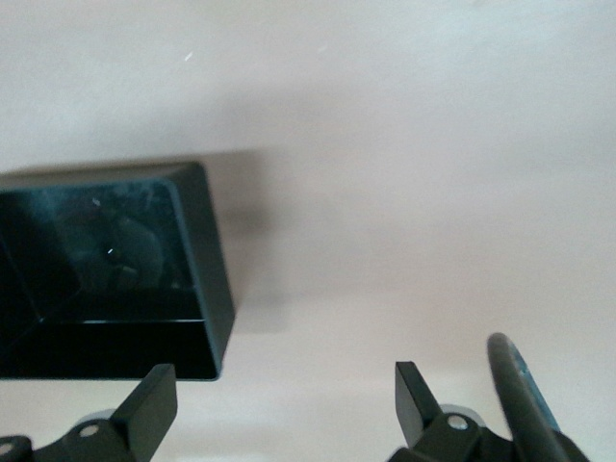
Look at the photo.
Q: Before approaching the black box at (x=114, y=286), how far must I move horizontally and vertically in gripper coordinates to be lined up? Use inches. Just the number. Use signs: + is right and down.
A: [-9.5, 1.8]
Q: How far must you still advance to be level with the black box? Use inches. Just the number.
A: 12.4
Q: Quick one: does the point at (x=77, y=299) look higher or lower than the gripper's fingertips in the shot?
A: higher
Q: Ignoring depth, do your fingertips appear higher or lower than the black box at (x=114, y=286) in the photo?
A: lower
